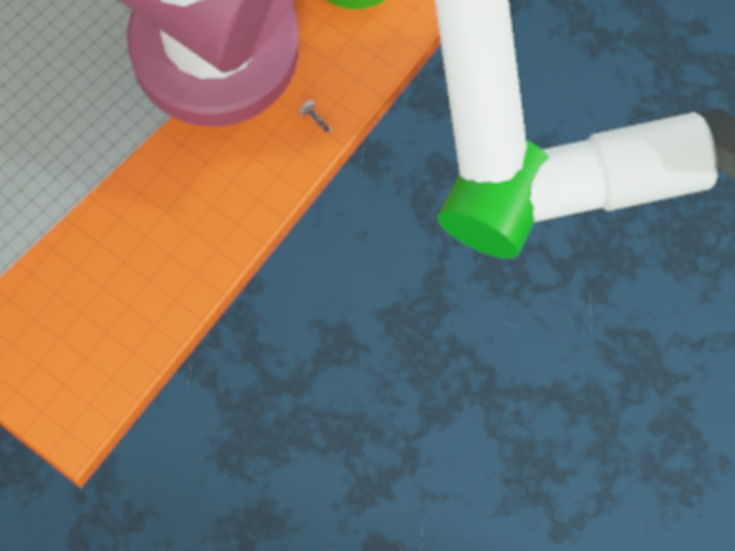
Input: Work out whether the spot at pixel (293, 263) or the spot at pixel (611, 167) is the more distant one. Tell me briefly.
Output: The more distant is the spot at pixel (293, 263).
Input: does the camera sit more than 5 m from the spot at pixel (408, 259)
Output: No.
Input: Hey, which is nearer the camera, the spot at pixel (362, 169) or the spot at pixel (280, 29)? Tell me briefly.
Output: The nearer one is the spot at pixel (280, 29).
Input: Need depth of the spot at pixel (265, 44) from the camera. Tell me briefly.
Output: It's 1.28 m away.
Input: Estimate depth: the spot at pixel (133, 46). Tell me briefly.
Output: Somewhere near 1.28 m.
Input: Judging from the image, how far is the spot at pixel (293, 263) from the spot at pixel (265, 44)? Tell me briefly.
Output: Looks like 0.90 m.
